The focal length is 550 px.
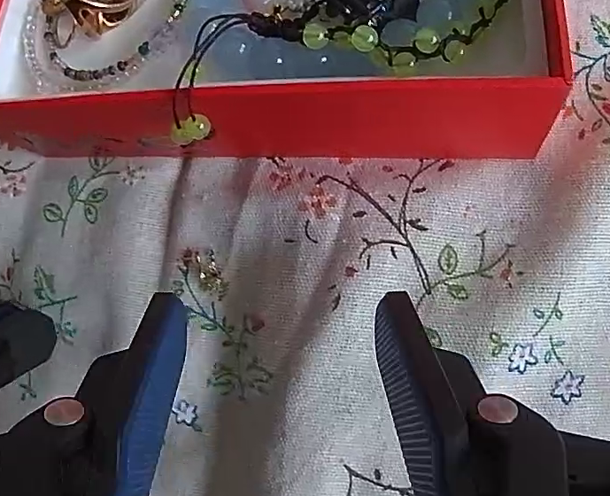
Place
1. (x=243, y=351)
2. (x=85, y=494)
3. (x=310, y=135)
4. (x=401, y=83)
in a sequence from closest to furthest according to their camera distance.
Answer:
(x=85, y=494), (x=401, y=83), (x=310, y=135), (x=243, y=351)

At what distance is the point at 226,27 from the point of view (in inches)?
5.04

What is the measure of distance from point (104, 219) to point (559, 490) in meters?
0.166

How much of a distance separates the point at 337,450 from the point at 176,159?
10.8 centimetres

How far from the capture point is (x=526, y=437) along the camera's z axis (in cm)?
7.5

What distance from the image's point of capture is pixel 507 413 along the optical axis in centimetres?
8.0

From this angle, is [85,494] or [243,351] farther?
[243,351]

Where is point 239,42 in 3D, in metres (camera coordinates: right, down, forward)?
(-0.017, -0.052, 0.132)

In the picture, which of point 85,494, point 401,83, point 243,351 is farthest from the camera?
point 243,351

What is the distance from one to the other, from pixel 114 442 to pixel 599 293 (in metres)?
0.129

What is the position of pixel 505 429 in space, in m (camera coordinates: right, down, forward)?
(0.031, 0.029, 0.077)

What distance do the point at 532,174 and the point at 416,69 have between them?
0.182 feet

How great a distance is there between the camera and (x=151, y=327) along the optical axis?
106mm

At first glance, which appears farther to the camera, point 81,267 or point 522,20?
point 81,267

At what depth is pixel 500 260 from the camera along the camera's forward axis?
0.147 m

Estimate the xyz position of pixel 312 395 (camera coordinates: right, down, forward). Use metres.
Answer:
(0.002, 0.042, 0.152)

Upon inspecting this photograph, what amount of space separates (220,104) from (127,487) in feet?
0.276

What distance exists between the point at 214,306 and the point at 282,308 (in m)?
0.024

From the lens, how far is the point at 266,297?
0.164m

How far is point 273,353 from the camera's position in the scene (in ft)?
0.524

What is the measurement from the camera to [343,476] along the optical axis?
5.78 inches

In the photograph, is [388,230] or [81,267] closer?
[388,230]

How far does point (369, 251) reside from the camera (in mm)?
154
